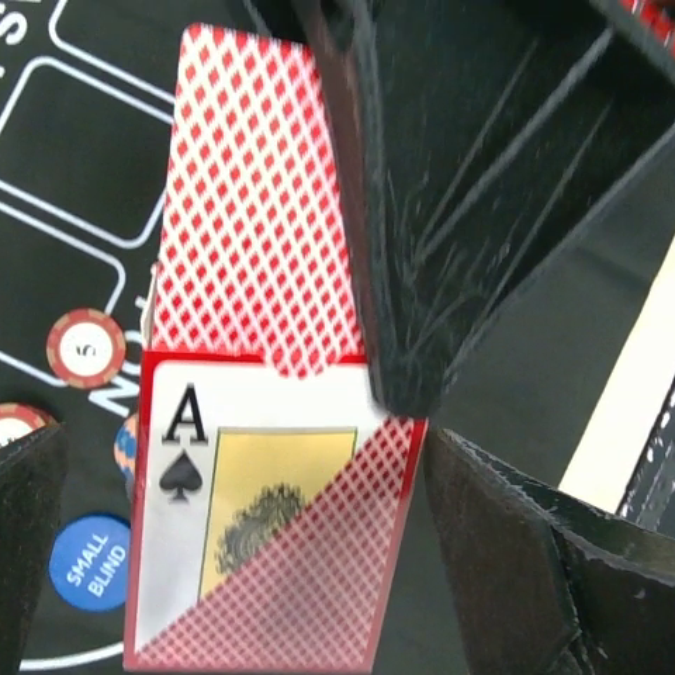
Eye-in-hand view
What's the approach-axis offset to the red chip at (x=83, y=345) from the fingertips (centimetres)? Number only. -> 12.3
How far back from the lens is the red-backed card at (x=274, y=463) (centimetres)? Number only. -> 12.9
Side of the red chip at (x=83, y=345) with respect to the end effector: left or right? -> left
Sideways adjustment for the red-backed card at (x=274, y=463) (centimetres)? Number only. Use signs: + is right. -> 0.7
